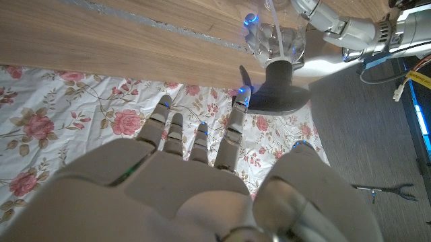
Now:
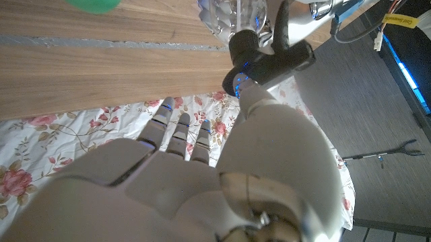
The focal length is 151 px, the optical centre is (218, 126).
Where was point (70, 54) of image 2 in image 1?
[115, 24]
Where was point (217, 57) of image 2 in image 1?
[243, 57]
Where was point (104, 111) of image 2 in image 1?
[127, 82]
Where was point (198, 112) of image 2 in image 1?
[211, 104]
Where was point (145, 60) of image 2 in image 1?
[178, 44]
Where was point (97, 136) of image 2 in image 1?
[117, 103]
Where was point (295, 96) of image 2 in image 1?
[306, 112]
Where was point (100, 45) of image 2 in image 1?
[143, 22]
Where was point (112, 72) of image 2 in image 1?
[146, 49]
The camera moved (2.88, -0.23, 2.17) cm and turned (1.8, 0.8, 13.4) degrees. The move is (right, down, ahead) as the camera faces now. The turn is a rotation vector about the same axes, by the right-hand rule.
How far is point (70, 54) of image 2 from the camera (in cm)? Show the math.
Match in image 1: (115, 24)
Lens distortion: small, but non-square pixels can throw off triangulation
Depth by eye ≈ 27.9 cm
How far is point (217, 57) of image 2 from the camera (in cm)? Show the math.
Match in image 1: (243, 57)
Lens distortion: small, but non-square pixels can throw off triangulation
Depth by eye ≈ 46.8 cm
